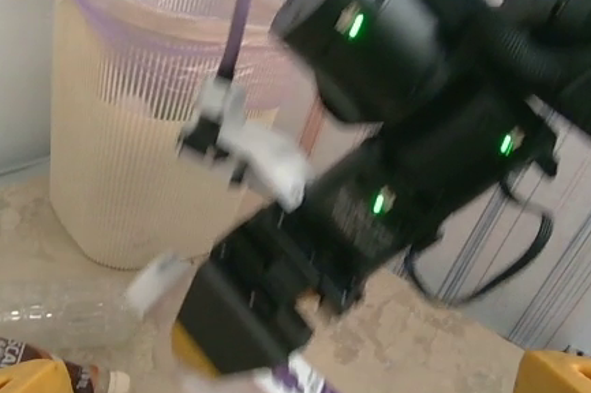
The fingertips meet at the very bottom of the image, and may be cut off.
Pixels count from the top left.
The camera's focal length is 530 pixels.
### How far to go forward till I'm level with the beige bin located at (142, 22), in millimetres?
393 mm

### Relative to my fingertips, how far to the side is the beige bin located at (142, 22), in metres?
0.123 m to the left

